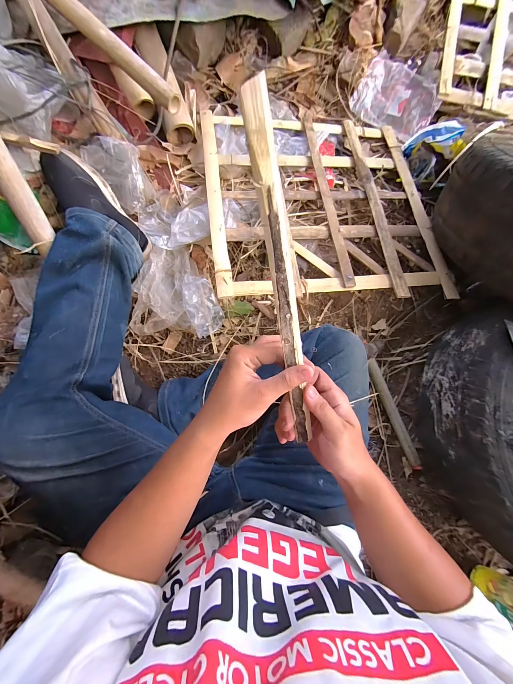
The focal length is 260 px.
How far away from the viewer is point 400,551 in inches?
11.01

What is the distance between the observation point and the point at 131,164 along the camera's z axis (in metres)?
0.563

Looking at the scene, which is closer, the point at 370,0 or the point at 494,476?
the point at 494,476

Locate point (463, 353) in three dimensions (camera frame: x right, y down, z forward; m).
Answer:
(0.392, 0.022, 0.491)

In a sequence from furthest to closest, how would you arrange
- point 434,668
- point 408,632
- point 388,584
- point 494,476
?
point 494,476 > point 388,584 > point 408,632 > point 434,668

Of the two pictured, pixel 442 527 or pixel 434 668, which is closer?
pixel 434 668

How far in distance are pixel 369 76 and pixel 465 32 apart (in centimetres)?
22.4

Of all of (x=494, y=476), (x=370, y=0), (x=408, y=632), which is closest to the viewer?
(x=408, y=632)

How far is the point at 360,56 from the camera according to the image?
0.691 metres

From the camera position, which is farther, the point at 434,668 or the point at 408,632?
the point at 408,632

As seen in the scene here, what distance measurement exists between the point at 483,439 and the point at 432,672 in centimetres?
35.4

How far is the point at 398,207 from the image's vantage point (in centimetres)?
69.9

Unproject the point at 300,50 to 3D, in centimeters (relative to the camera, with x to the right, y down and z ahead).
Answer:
(12.2, -81.3, 72.5)

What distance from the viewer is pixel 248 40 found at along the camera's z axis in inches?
28.99

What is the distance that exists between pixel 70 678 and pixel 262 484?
11.74 inches

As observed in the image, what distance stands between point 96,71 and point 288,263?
80.2cm

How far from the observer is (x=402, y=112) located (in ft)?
2.372

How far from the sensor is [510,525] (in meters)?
0.418

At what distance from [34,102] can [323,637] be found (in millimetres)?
898

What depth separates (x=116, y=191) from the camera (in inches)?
23.59

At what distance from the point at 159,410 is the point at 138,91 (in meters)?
0.736

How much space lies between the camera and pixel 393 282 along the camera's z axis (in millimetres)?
550

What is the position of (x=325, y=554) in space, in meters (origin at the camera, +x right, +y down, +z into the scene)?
(0.081, 0.250, 0.305)
